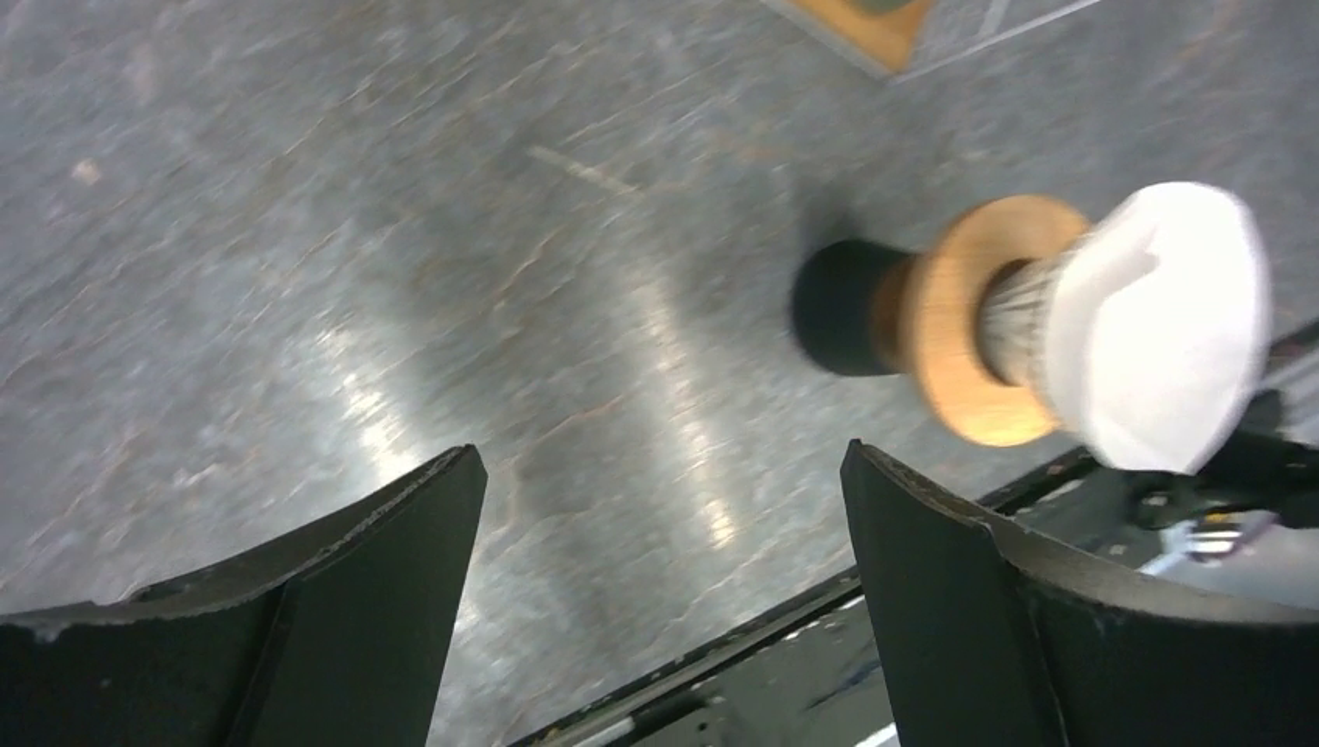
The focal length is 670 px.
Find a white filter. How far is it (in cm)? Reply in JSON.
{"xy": [1151, 343], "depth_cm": 23.6}
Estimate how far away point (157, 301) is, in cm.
31.9
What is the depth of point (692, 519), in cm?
43.6
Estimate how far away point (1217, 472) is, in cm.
55.5
